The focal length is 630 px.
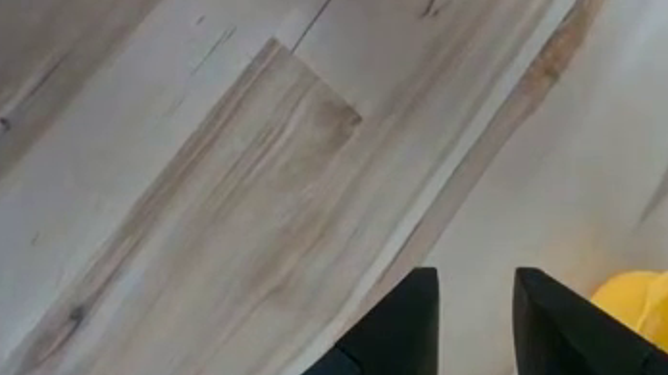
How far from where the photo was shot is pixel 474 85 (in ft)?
0.80

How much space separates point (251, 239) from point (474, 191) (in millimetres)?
93

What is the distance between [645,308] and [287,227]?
0.15 m

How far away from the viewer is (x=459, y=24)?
239 millimetres

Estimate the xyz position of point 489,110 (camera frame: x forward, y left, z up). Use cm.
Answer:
(25.0, -6.4, 3.2)

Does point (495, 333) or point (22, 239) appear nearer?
point (22, 239)

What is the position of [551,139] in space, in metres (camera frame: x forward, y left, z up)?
(0.264, -0.096, 0.021)

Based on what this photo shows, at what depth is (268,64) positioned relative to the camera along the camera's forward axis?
0.21 m

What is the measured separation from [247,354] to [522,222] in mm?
127

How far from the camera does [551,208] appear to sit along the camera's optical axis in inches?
10.64

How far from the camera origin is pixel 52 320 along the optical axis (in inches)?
8.03

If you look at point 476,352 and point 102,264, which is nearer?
point 102,264

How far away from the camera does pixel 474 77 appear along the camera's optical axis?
0.24 meters

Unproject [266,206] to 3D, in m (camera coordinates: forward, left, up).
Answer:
(0.223, 0.022, -0.007)

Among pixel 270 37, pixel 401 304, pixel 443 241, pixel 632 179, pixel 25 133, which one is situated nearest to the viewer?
pixel 401 304

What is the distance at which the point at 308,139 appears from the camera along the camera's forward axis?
22.4 cm

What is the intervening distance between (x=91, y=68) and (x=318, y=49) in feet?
0.23

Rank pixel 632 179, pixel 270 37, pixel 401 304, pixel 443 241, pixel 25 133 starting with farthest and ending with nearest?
pixel 632 179 → pixel 443 241 → pixel 270 37 → pixel 25 133 → pixel 401 304

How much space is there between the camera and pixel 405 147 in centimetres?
23.9

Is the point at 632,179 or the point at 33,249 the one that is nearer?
the point at 33,249

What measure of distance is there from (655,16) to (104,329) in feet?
0.87

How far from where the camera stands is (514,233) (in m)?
0.26

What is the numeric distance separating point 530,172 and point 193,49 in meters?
0.15
